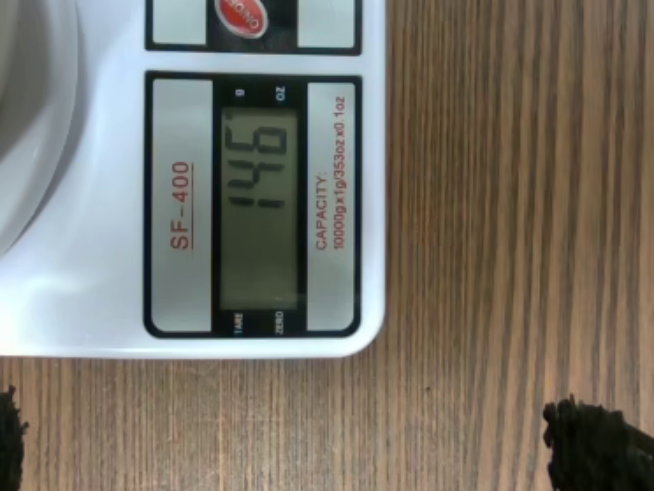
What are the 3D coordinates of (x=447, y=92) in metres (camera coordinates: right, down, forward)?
(0.035, -0.044, 0.165)

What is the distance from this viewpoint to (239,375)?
0.551 ft

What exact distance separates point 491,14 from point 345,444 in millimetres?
132

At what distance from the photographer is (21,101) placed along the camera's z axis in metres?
0.129

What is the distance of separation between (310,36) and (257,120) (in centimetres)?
2.6

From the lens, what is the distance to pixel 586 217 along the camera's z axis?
168 mm

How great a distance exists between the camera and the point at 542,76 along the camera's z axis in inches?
6.52

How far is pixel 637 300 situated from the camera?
16.9 centimetres

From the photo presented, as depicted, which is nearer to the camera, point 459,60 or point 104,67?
point 104,67

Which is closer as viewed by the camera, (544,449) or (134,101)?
(134,101)

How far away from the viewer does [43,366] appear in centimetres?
16.7

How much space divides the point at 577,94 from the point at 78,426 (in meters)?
0.176

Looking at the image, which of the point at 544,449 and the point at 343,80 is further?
the point at 544,449

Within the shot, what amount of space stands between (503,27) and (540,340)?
91mm

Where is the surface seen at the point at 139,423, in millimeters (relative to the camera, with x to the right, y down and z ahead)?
(-56, 53, 168)

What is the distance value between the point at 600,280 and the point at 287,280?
0.300 ft

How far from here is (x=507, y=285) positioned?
168mm

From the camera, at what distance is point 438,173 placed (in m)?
0.166

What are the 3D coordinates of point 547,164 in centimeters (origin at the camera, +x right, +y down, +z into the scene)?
(6.3, -2.3, 16.7)

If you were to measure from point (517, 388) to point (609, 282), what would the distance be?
4.0 centimetres

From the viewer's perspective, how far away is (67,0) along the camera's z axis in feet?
0.446
